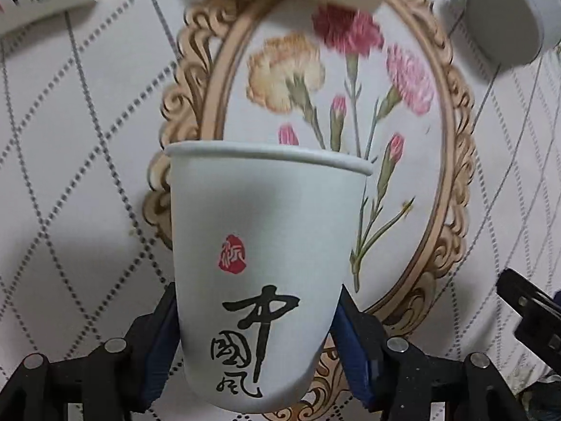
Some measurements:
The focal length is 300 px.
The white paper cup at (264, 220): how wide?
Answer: Around 5.3 cm, I'd say.
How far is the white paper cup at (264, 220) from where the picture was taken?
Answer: Looks like 7.4 cm.
